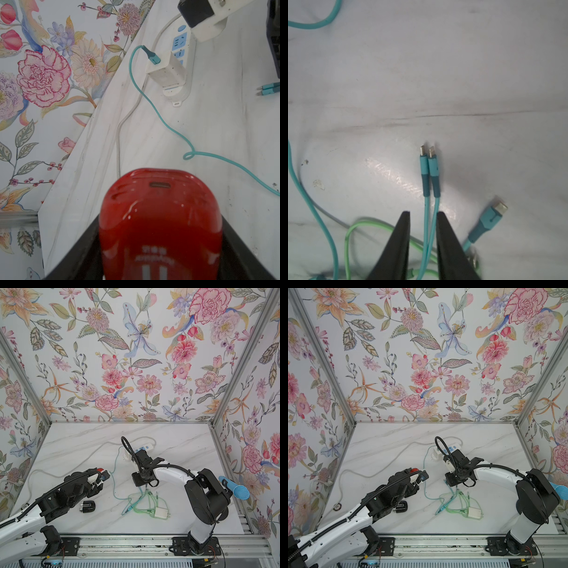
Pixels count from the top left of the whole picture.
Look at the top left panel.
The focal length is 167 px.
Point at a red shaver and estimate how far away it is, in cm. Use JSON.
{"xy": [157, 206], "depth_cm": 6.6}
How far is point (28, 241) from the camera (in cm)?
53.6
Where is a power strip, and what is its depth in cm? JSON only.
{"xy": [181, 40], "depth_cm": 35.2}
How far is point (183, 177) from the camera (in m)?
0.075
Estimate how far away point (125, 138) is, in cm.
40.6
